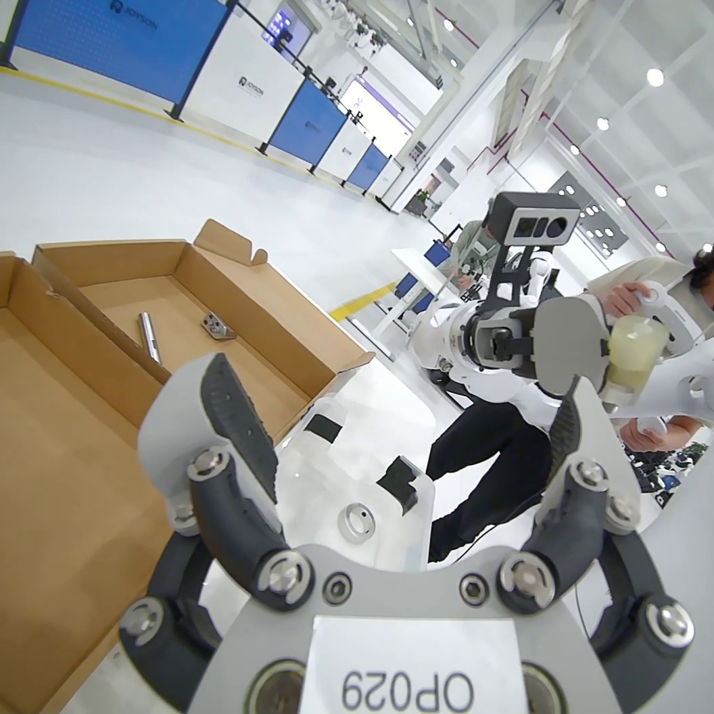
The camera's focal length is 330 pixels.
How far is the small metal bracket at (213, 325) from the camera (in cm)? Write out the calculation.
Physical size ≈ 5.0 cm
Edges: (205, 317), (229, 340)
Apparent size = √((229 − 205)² + (340 − 317)²) = 33 px
Depth = focal length × physical size / apparent size = 330 × 5.0 / 33 = 50.0 cm
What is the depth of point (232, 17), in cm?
239.0
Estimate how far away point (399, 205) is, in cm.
563.0
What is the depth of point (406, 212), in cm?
607.0
